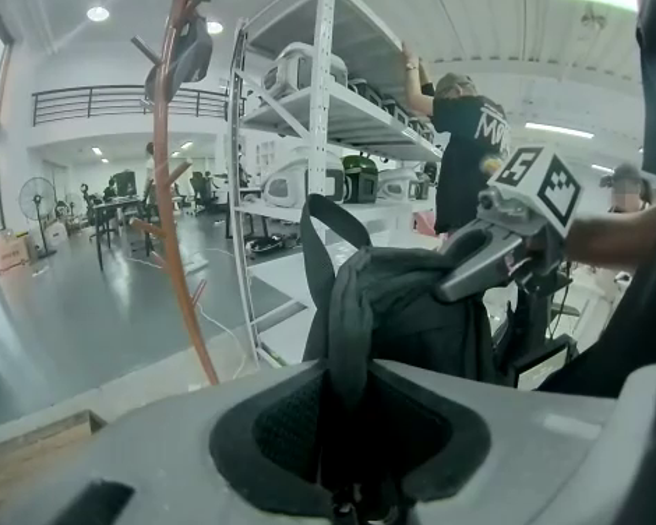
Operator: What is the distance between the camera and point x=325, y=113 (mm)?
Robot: about 545 millimetres
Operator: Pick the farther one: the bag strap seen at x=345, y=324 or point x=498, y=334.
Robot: point x=498, y=334
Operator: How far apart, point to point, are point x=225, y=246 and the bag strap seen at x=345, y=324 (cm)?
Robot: about 287.3 centimetres
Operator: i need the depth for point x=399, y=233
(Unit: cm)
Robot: about 248.0 centimetres
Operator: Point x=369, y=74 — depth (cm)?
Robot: about 103.4 centimetres
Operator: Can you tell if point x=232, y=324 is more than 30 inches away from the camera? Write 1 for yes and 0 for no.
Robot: 1
